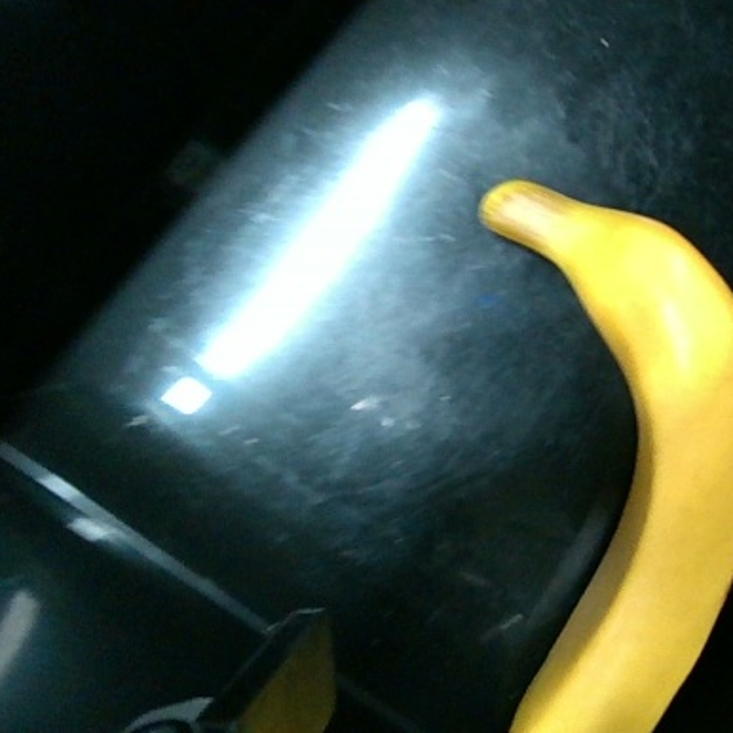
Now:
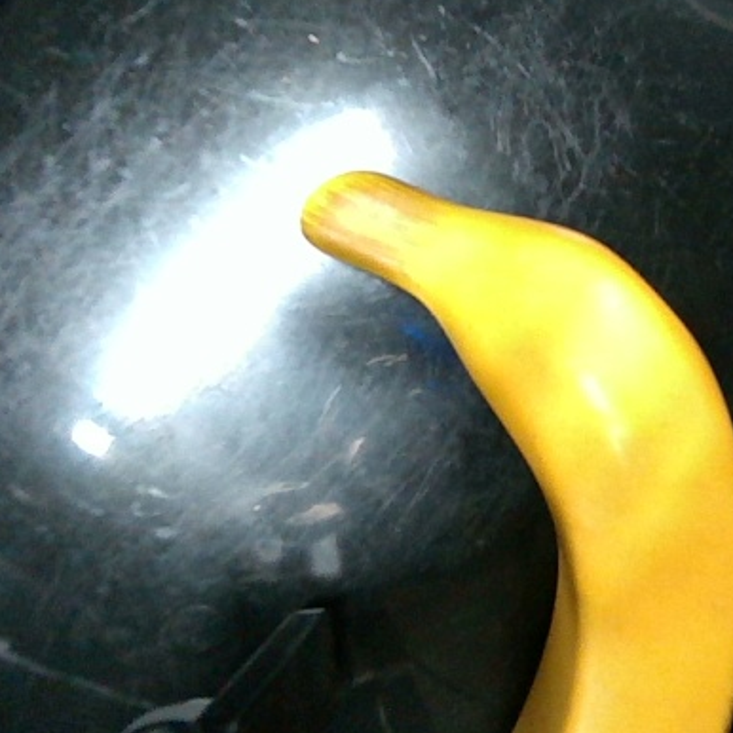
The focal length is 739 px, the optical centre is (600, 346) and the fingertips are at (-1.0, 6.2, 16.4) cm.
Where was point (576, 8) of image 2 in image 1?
[656, 70]
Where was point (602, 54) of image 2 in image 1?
[674, 101]
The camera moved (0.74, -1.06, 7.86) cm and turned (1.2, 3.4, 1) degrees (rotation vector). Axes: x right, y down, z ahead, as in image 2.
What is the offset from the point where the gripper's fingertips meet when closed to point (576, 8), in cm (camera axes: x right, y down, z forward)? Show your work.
Same point in image 1: (656, 70)
Lens distortion: small
Corrected for the turn = (656, 70) rotated by (-1.2, -3.4, -1) degrees = (607, 88)
Parallax in y = 88 - 8 = 80 px
Pixels from centre = 88 - 346 = -258 px
Depth = (focal length × move down - pixels from centre × move ahead) / parallax = (739 × (-1.06) - (-258) × 7.86) / 80 = (-783.34 - (-2027.88)) / 80 = 1244.54 / 80 = 15.6 cm
Right of the camera = (x - centre x) × depth / focal length = (576 - 600) × 15.6 / 739 = -0.5 cm
Down from the camera = (y - centre y) × depth / focal length = (8 - 346) × 15.6 / 739 = -7.1 cm
Offset = (right, down, depth) - fingertips = (-0.5, -7.1, 15.6) - (-1.0, 6.2, 16.4) = (0.5, -13.3, -0.8) cm
Would closing now pinch that exact spot? no
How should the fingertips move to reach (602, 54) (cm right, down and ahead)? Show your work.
Same point in image 1: (674, 101)
Lens distortion: small
Corrected for the turn = (674, 101) rotated by (-1.2, -3.4, -1) degrees = (625, 118)
Parallax in y = 118 - 54 = 64 px
Pixels from centre = 118 - 346 = -228 px
Depth = (focal length × move down - pixels from centre × move ahead) / parallax = (739 × (-1.06) - (-228) × 7.86) / 64 = (-783.34 - (-1792.08)) / 64 = 1008.74 / 64 = 15.8 cm
Right of the camera = (x - centre x) × depth / focal length = (602 - 600) × 15.8 / 739 = 0.0 cm
Down from the camera = (y - centre y) × depth / focal length = (54 - 346) × 15.8 / 739 = -6.2 cm
Offset = (right, down, depth) - fingertips = (0.0, -6.2, 15.8) - (-1.0, 6.2, 16.4) = (1.0, -12.4, -0.6) cm
Would closing now pinch that exact spot? no
